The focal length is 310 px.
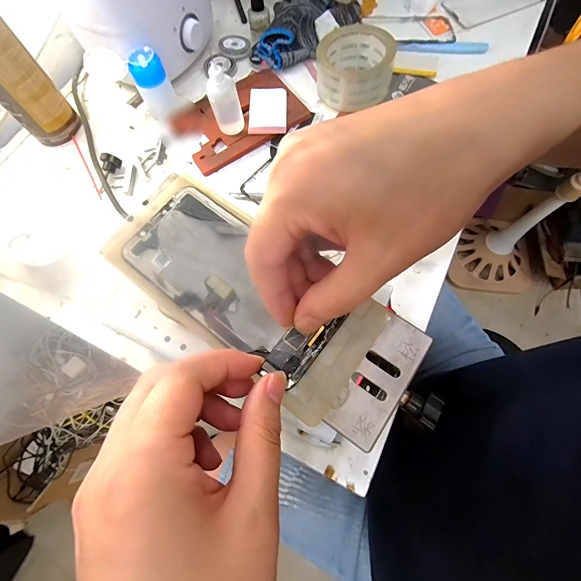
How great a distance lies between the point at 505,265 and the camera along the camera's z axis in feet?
3.50

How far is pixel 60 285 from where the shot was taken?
34.8cm

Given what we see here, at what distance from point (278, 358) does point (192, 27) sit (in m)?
0.46

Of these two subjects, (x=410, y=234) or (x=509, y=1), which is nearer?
(x=410, y=234)

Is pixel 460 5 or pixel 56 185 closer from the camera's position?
pixel 56 185

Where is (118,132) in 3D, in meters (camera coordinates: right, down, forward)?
(-0.238, -0.219, 0.424)

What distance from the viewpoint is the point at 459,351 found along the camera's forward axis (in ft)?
1.71

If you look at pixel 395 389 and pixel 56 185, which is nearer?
pixel 395 389

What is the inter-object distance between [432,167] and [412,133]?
1.3 cm

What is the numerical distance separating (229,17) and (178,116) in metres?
0.23

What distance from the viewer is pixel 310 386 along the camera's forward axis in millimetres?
171

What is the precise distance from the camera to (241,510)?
0.366ft

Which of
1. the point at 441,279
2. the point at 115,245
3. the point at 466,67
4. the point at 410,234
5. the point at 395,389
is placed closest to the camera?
the point at 410,234

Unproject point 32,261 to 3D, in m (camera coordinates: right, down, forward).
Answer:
(-0.294, -0.033, 0.350)

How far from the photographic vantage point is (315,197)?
0.369 feet

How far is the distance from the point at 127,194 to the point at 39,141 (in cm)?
16.1

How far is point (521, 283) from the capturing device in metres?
1.06

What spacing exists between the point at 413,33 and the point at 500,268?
88.0 centimetres

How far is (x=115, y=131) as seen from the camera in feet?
1.39

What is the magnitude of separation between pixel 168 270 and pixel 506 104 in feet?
0.59

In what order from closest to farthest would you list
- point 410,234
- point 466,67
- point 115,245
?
1. point 410,234
2. point 115,245
3. point 466,67

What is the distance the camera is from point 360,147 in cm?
10.7

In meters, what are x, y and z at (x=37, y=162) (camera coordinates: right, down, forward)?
(-0.336, -0.170, 0.406)
